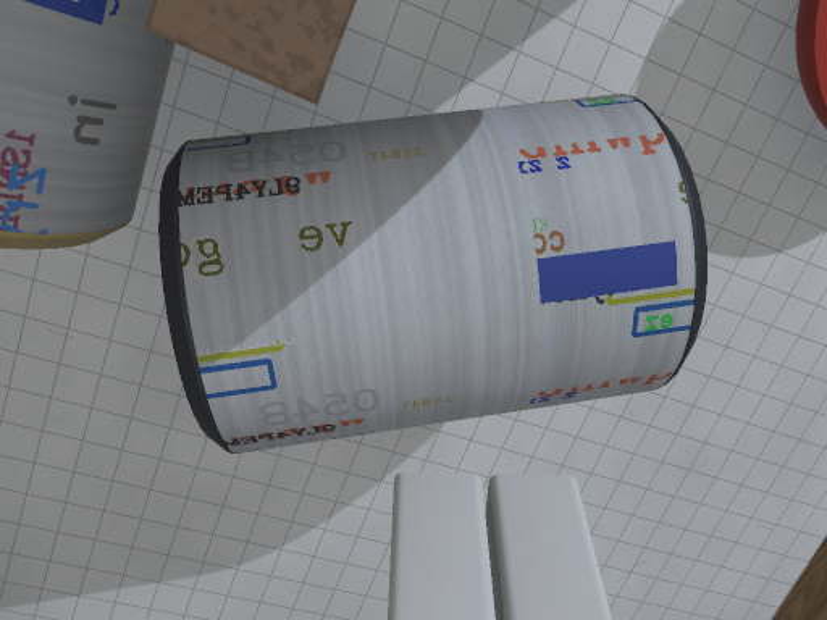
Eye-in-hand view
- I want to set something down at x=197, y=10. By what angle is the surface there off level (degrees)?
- 0 deg
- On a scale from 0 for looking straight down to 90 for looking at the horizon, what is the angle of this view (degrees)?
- 22 deg
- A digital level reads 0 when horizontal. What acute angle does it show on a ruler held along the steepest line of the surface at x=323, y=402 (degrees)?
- 22 deg
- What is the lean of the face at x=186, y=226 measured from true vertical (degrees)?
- 51 deg
